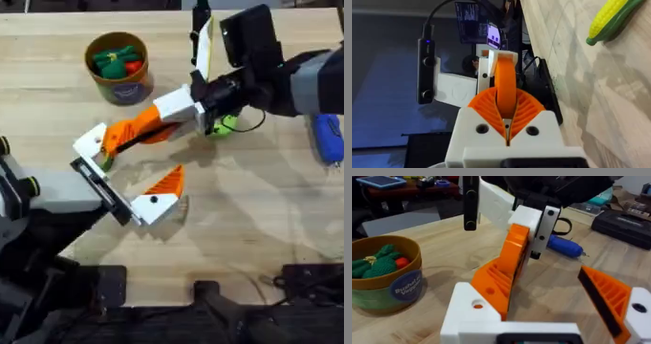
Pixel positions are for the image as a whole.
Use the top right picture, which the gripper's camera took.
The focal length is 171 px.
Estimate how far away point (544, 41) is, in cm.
50.4
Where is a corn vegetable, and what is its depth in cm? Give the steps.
Location: (611, 21)
Endpoints: (598, 10), (623, 28)
Span in pixels = sqrt((623 - 598)**2 + (28 - 10)**2) = 31 px
Real span ~ 4.1 cm
Depth = focal length * real span / span in pixels = 171 * 4.1 / 31 = 22.6 cm
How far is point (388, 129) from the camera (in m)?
1.85
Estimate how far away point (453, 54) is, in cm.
231.9
